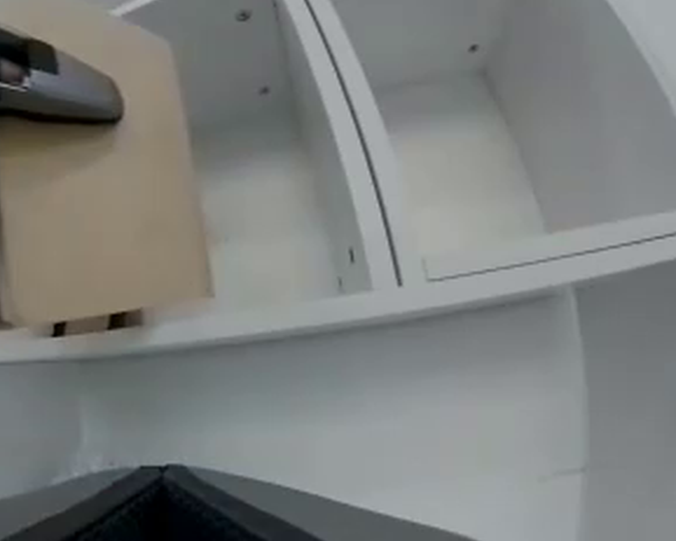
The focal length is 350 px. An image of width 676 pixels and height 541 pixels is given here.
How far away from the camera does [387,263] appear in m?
0.22

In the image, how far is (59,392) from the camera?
0.35m

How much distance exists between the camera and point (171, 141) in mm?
234

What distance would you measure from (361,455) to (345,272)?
22.8cm

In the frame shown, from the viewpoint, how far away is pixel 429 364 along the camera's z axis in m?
0.44

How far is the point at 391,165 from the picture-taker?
23.2cm

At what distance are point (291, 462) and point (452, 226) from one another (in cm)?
35.1

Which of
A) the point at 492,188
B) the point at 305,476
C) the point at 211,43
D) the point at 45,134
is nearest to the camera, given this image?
the point at 45,134

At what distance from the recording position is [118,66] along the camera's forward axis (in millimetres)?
189

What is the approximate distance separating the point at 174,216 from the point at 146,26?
0.738 feet

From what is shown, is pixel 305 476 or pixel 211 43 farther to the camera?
pixel 305 476

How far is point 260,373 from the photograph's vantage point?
423 millimetres

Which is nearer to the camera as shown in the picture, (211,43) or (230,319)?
(230,319)

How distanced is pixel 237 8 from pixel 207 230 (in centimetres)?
27.2

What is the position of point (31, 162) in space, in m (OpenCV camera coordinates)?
(-0.142, -0.058, 0.124)

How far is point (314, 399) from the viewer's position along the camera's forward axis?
422mm

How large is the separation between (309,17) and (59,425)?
0.53 m

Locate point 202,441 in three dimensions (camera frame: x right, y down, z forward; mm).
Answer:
(-158, 221, 401)

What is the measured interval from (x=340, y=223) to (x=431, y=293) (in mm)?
120

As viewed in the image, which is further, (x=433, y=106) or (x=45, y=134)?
(x=433, y=106)

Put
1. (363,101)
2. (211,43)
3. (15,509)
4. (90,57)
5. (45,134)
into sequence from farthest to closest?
1. (211,43)
2. (363,101)
3. (90,57)
4. (45,134)
5. (15,509)

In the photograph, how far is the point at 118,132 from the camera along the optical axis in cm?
18.3

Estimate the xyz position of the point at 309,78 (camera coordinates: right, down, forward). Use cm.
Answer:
(-1.3, -14.9, 26.9)
